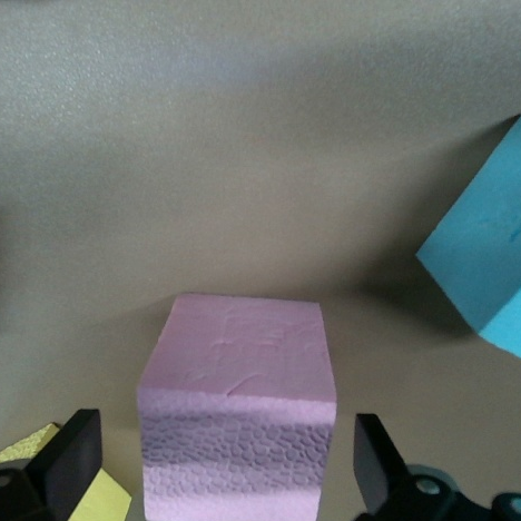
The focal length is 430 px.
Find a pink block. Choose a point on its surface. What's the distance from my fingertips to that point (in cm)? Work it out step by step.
Where the fingertips would meet: pixel (227, 435), depth ≈ 16.4 cm
Pink block: pixel (235, 418), depth ≈ 12.9 cm
Forward = object depth − fingertip depth = 12.9 − 16.4 = -3.5 cm
Right of the fingertips ≈ 0.4 cm
Down from the fingertips ≈ -1.9 cm
Distance = √(forward² + right² + down²) = √((-3.5)² + 0.4² + (-1.9)²) = 4.0 cm
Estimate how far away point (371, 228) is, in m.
0.17
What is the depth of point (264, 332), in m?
0.16
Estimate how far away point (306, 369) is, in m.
0.14
